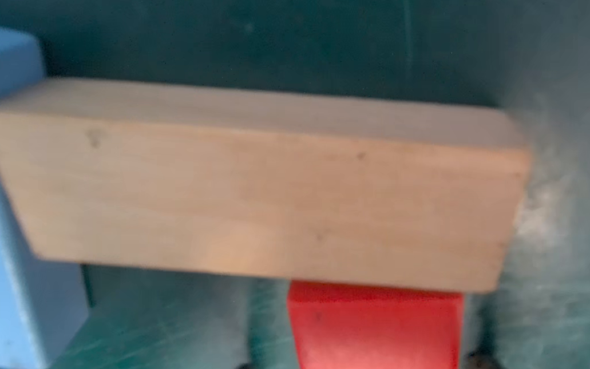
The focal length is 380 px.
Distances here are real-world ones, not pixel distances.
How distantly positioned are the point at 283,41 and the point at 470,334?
7.2 centimetres

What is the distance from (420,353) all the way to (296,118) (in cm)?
4.5

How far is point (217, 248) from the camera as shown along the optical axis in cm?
6.1

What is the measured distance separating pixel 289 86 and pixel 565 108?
0.047m

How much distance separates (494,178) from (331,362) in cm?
4.4

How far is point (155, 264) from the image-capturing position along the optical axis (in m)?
0.065

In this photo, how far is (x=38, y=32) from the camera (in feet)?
0.230

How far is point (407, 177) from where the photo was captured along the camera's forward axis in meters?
0.051

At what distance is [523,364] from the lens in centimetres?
8.5

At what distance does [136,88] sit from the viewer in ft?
0.216

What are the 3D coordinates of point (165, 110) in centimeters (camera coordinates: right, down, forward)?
(-1.8, -1.0, 5.8)

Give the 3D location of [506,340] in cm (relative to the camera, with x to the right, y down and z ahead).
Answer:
(4.9, 3.4, 8.3)

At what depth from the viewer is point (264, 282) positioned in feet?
0.283

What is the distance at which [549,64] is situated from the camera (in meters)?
0.056

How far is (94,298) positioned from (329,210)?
0.068 metres

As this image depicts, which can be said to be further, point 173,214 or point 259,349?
point 259,349

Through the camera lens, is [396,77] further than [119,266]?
No

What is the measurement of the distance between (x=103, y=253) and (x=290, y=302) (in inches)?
1.19

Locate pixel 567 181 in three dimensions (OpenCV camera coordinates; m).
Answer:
(0.050, -0.001, 0.064)

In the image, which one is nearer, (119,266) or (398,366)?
(398,366)

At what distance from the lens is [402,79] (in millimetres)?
62
